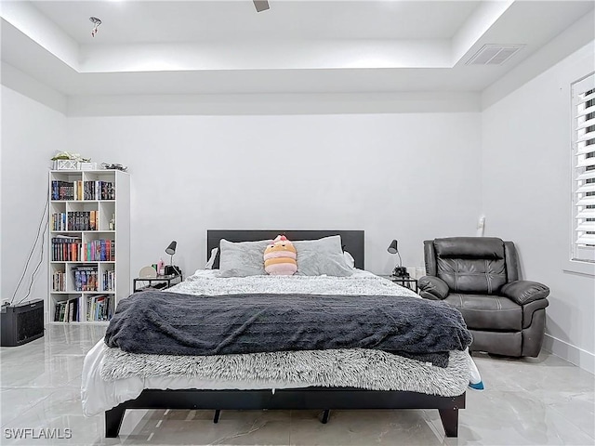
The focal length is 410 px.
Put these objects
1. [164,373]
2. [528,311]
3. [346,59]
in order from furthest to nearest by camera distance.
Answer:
[346,59] > [528,311] > [164,373]

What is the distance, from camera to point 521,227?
13.1 feet

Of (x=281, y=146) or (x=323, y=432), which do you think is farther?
(x=281, y=146)

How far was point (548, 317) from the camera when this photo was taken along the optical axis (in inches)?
141

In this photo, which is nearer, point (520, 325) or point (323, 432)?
point (323, 432)

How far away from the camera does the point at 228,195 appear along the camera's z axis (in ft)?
15.8

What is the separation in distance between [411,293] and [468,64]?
8.07ft

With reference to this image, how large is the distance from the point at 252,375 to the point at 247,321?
10.3 inches

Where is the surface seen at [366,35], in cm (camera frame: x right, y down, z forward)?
(69, -185, 401)

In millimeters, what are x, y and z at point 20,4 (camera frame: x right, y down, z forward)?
(-2278, -1803, 3336)

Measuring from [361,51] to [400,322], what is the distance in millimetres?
3013

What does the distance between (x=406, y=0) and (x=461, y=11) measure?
0.54m

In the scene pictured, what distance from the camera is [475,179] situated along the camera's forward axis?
4805mm

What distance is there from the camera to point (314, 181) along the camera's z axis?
4805 millimetres

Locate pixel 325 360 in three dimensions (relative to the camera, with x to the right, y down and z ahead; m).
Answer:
(0.14, 0.69, 2.03)

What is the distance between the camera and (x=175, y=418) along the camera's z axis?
7.52 ft

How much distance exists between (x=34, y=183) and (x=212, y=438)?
3.65m

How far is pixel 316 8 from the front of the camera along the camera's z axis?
11.6 feet

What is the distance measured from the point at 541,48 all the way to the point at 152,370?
4.06m

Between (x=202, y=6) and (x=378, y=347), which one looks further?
(x=202, y=6)

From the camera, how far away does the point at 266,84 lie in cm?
448

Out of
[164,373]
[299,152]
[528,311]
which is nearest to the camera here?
[164,373]

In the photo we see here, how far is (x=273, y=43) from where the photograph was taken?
407 cm
